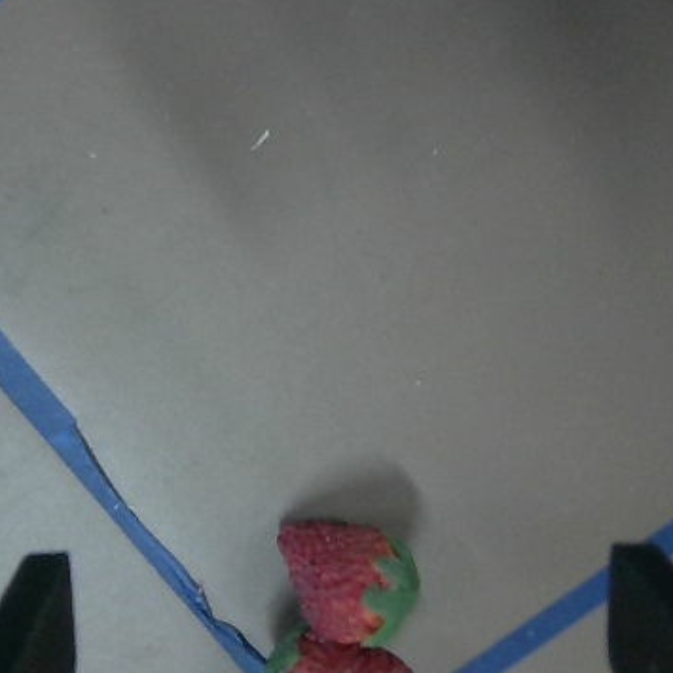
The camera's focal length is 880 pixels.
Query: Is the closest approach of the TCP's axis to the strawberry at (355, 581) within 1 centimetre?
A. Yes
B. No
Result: B. No
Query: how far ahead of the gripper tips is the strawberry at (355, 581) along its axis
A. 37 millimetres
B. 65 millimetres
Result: B. 65 millimetres
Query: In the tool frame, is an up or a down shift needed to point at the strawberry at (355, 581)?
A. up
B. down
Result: B. down
